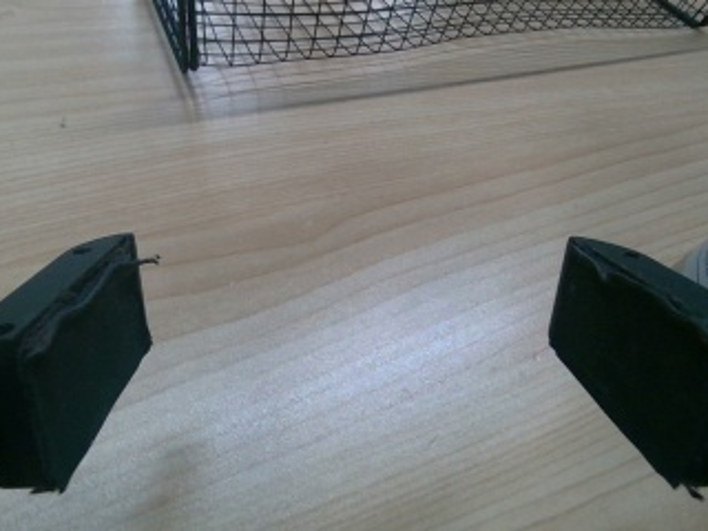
the spot at <237, 279> camera range: 161 millimeters
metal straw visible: no
